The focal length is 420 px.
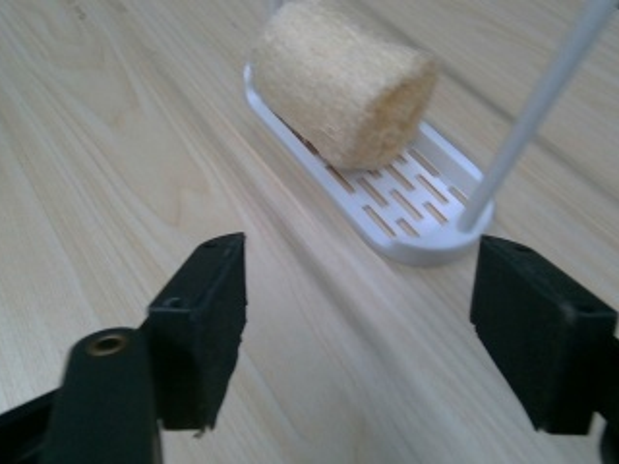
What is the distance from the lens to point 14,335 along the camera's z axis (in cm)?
17.5

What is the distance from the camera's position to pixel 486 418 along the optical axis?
0.533ft

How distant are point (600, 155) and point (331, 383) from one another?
20.7 cm

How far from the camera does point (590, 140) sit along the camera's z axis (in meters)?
0.25

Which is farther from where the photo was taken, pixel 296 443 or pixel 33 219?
pixel 33 219

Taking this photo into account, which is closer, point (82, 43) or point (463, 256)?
point (463, 256)

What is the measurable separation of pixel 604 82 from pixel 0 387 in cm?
37.5

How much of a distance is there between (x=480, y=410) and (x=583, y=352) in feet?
0.36

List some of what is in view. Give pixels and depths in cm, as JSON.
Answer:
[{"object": "roll", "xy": [345, 82], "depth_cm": 17.7}]

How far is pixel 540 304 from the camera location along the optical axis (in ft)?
0.24

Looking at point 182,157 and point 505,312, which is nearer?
point 505,312

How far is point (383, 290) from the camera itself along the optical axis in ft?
0.62

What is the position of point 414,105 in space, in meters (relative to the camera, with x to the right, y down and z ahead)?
(0.050, -0.060, 0.197)

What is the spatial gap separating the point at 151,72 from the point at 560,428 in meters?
0.27

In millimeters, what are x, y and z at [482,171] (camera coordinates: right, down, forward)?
(97, -34, 233)

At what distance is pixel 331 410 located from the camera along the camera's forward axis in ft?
0.53

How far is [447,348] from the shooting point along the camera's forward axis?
0.580 feet

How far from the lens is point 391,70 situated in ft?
0.57
